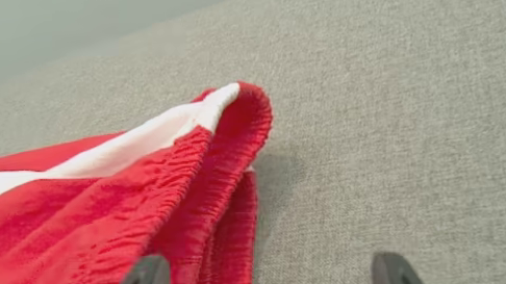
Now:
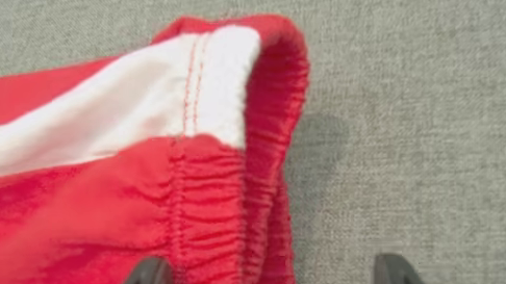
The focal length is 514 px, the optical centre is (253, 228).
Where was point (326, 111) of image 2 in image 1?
[270, 160]
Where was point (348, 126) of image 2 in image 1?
[282, 166]
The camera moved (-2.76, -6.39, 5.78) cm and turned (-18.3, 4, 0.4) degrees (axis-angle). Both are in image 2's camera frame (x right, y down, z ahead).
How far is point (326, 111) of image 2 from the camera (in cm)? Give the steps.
Match in image 1: (270, 160)
Lens distortion: small
Without the rotation = (270, 160) rotated by (18.3, -4, -0.4) degrees = (233, -21)
Shift in y = -21 - 111 = -132 px
Pixels from centre = -21 - 228 = -249 px
Depth = (focal length · move down - pixels from centre · move ahead) / shift = (514 · (-6.39) - (-249) · 5.78) / (-132) = (-3284.46 - (-1439.22)) / (-132) = -1845.24 / (-132) = 14.0 cm
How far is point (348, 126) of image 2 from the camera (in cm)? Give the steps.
Match in image 1: (282, 166)
Lens distortion: small
Without the rotation = (282, 166) rotated by (18.3, -4, -0.4) degrees = (246, -14)
Shift in y = -14 - 126 = -140 px
Pixels from centre = -14 - 228 = -242 px
Depth = (focal length · move down - pixels from centre · move ahead) / shift = (514 · (-6.39) - (-242) · 5.78) / (-140) = (-3284.46 - (-1398.76)) / (-140) = -1885.7 / (-140) = 13.5 cm
